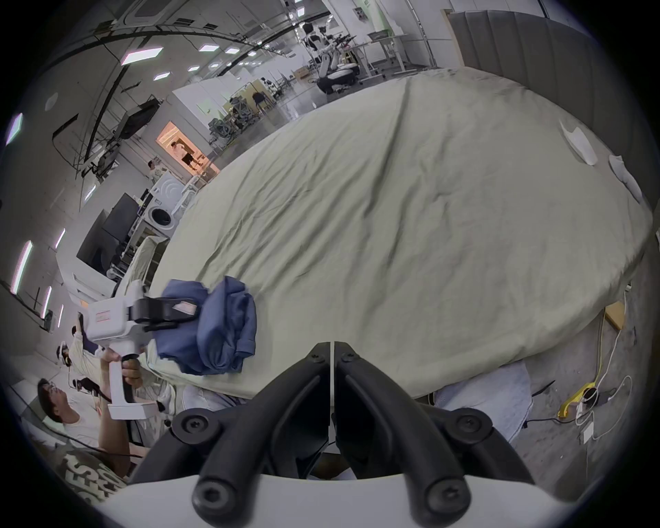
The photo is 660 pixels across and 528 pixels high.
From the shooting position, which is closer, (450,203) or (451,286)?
(451,286)

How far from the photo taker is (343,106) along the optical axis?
2.143 ft

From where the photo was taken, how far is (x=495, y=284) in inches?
6.40

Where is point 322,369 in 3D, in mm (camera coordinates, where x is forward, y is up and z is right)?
(82, -48, -3)

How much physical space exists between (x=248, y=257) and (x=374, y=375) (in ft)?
1.198

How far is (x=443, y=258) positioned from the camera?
8.07 inches

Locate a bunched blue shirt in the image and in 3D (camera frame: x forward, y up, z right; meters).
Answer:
(217,321), at (0.236, -0.080, -0.155)

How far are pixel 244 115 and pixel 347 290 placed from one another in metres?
7.128

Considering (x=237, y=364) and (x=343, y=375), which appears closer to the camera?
(x=343, y=375)

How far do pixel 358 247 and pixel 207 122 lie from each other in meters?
7.526

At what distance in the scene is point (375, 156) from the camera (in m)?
0.355

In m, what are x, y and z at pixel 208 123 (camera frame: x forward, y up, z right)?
(4.127, 4.245, -3.655)

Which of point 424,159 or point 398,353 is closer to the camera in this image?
point 398,353

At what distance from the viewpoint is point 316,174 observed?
1.372ft

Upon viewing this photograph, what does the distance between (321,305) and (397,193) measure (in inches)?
8.08

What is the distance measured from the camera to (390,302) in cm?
21.2

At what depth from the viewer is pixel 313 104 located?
296.7 cm

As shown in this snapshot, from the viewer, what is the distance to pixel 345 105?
0.650 meters
